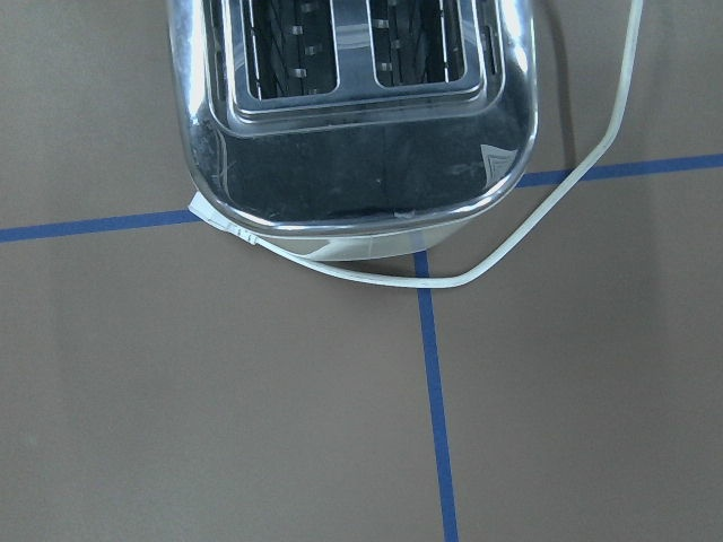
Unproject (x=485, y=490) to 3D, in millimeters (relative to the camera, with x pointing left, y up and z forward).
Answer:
(-92, -162, 390)

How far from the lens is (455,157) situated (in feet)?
0.71

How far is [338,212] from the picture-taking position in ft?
0.71

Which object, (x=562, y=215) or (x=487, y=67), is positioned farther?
(x=562, y=215)

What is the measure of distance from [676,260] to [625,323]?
0.202 ft

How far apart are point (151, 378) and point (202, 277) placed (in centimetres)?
8.6

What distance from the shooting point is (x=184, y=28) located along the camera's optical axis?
0.733ft

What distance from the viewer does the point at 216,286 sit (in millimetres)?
402

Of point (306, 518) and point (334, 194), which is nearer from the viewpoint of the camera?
point (334, 194)

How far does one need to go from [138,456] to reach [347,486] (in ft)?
0.53

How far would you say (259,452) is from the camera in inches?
15.57

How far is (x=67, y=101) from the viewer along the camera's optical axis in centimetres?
41.2

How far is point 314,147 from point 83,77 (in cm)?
29.7

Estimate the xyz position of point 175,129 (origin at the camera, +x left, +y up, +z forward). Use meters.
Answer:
(0.145, 0.112, 0.409)

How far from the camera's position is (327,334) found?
1.307 ft

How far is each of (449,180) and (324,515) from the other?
28.8 centimetres

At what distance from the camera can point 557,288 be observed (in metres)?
0.40

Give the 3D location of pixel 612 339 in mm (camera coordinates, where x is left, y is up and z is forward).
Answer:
(-189, -50, 394)

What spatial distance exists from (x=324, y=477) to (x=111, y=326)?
0.653 feet

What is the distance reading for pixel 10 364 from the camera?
15.87 inches

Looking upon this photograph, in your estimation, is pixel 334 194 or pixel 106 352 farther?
pixel 106 352
